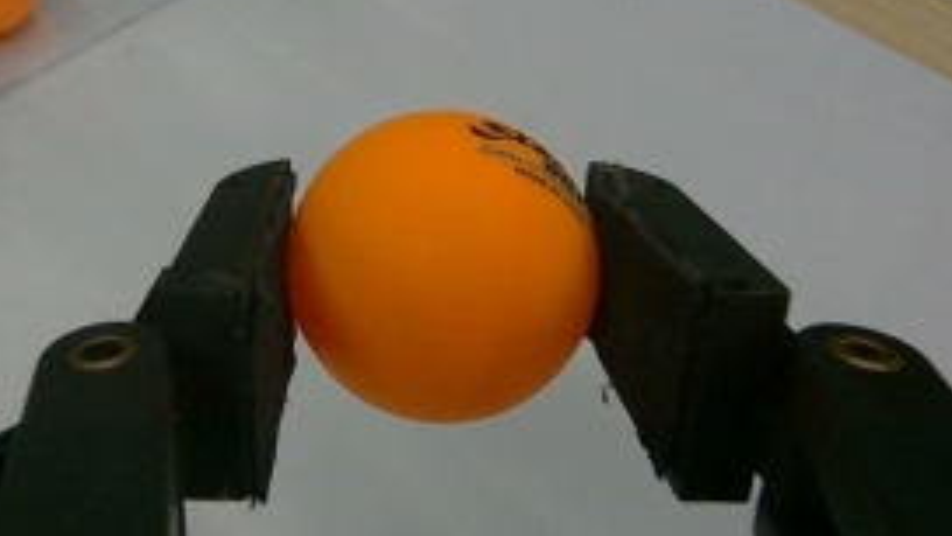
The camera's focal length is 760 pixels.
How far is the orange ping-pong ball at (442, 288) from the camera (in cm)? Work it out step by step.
Real size ≈ 3.4 cm
Endpoints: (442, 113), (442, 422)
Size in the image = 422 - 113 = 309 px
Depth = focal length × real size / size in the image = 760 × 3.4 / 309 = 8.4 cm
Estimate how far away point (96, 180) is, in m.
0.26
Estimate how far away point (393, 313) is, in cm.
7.9
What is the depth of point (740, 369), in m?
0.07
